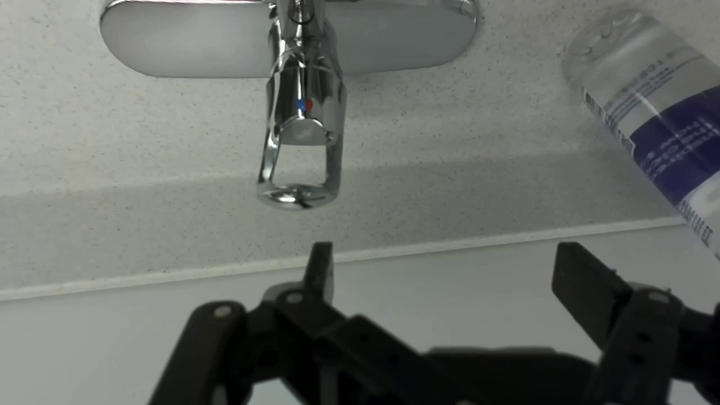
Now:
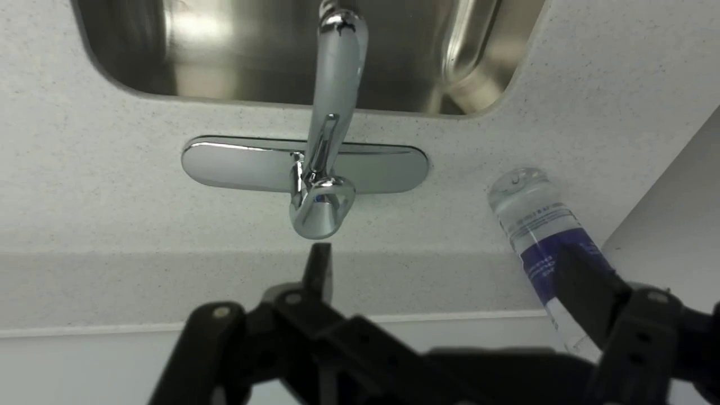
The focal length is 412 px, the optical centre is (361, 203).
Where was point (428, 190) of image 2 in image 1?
[477, 62]
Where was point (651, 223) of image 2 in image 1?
out of view
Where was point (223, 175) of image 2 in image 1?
[170, 55]
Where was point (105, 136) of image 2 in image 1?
out of view
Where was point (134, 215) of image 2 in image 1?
[67, 135]
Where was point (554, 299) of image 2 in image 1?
[698, 193]
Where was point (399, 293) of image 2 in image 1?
[444, 214]
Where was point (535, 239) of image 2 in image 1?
[654, 110]
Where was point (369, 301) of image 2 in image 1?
[403, 226]
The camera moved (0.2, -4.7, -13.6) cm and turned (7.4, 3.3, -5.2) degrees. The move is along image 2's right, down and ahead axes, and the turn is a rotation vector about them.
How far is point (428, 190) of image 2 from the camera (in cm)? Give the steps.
In image 1: (477, 62)
Lens distortion: small
With the camera's turn undone = (477, 62) rotated by (-7.4, -3.3, 5.2) degrees = (458, 130)
Disparity in y = 130 − 190 = -60 px
Pixels from centre = 130 − 203 = -73 px
Depth = (focal length × move down − pixels from centre × move ahead) ÷ disparity = (412 × (-4.7) − (-73) × (-13.6)) ÷ (-60) = (-1936.4 − 992.8) ÷ (-60) = -2929.2 ÷ (-60) = 48.8 cm
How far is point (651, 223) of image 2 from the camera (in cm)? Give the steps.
In image 1: out of view, so can't triangulate
Depth ≈ 57.0 cm
